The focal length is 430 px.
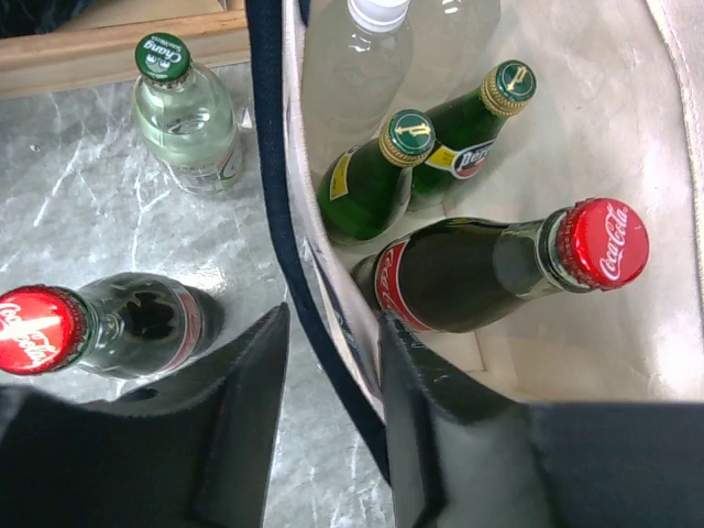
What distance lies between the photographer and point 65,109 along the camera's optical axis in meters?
0.367

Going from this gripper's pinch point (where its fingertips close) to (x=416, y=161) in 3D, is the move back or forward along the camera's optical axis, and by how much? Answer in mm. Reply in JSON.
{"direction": "forward", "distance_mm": 79}

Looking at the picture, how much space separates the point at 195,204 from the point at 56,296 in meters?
0.261

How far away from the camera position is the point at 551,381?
32.1 centimetres

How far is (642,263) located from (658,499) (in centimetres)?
11.8

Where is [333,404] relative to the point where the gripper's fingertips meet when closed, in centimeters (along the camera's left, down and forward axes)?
(0.9, 10.5, 23.4)

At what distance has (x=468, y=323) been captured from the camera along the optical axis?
20.6 cm

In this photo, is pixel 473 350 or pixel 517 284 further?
pixel 473 350

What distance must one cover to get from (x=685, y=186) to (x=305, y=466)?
0.337 metres

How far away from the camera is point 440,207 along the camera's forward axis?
40.9 centimetres

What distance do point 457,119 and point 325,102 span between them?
0.086 meters

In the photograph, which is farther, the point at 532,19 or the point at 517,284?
the point at 532,19

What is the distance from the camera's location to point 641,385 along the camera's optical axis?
237mm

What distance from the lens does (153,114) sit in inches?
9.74

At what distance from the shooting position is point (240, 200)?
387 mm

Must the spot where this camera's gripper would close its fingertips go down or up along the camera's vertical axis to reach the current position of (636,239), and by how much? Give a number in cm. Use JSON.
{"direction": "up", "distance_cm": 2.6}

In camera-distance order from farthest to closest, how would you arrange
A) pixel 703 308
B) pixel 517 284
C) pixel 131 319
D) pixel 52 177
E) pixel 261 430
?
pixel 52 177
pixel 703 308
pixel 131 319
pixel 517 284
pixel 261 430

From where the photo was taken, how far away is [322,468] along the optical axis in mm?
375

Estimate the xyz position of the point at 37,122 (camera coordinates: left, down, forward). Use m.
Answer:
(0.266, -0.122, 0.362)

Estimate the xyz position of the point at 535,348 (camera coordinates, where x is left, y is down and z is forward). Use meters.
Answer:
(-0.147, 0.065, 0.341)

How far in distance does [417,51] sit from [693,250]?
0.194 m

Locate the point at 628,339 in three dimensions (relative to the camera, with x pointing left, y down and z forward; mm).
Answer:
(-162, 42, 248)

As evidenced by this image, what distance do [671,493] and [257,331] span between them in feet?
0.328

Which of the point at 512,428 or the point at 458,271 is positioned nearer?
the point at 512,428

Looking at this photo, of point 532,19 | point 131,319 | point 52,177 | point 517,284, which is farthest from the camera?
point 52,177

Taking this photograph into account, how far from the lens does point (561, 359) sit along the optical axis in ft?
1.017

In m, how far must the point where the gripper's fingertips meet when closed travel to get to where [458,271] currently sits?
0.068
